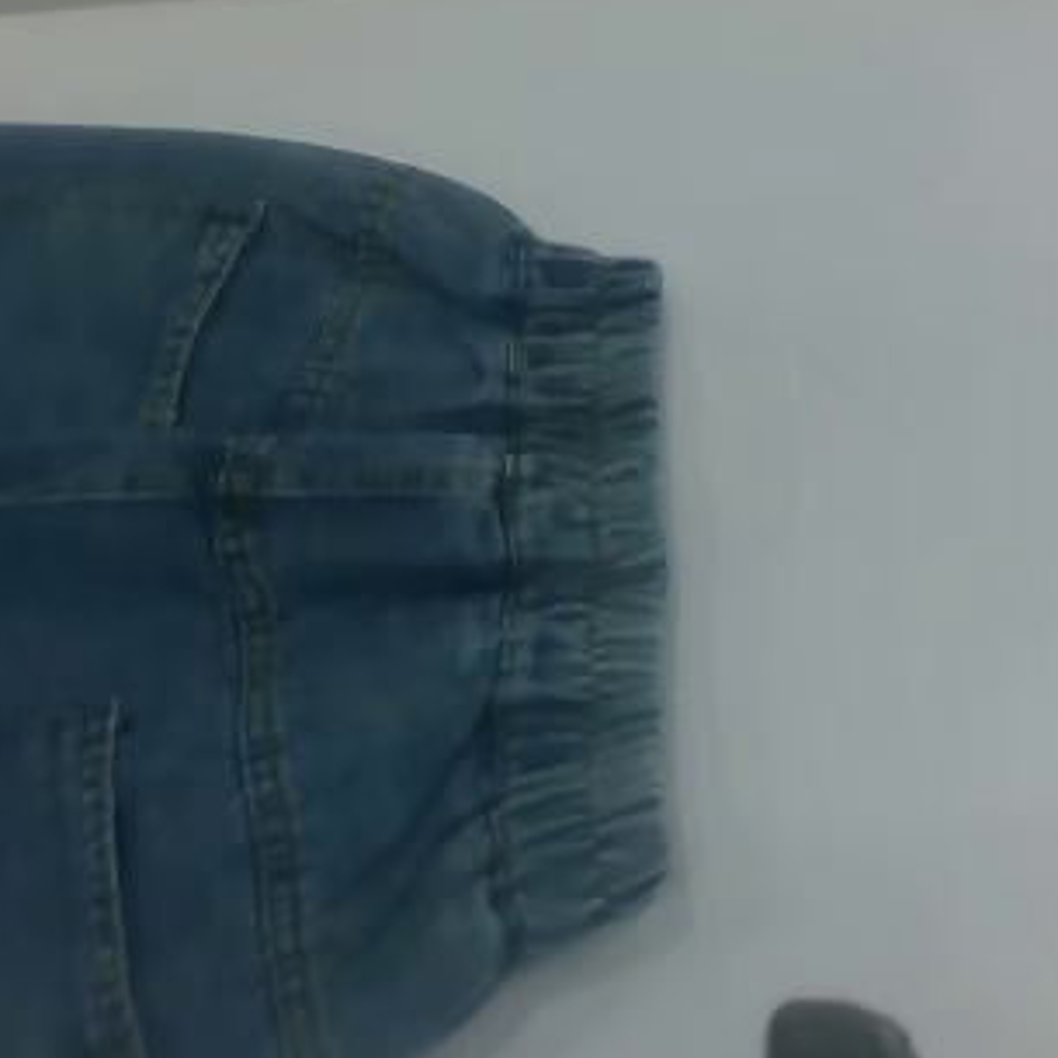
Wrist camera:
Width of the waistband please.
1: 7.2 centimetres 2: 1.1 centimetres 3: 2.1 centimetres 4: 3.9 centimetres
4: 3.9 centimetres
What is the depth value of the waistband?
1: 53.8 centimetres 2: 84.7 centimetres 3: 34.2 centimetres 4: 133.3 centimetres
1: 53.8 centimetres
